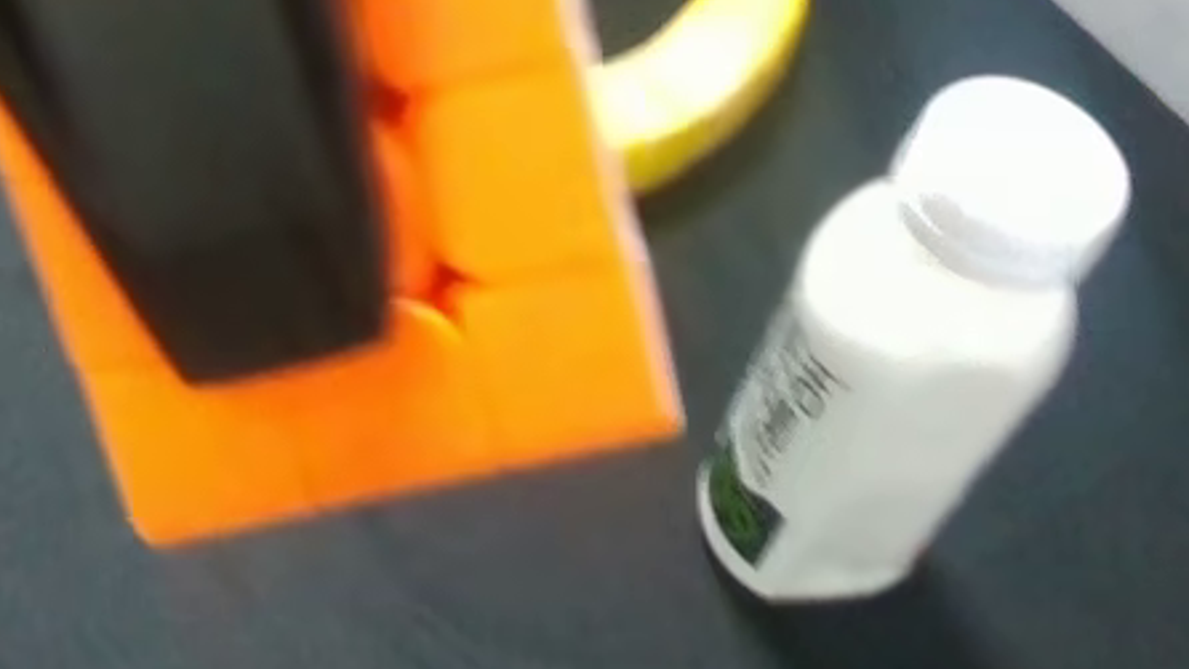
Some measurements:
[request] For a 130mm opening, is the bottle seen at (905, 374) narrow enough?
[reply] Yes
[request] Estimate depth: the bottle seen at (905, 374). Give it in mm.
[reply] About 331mm
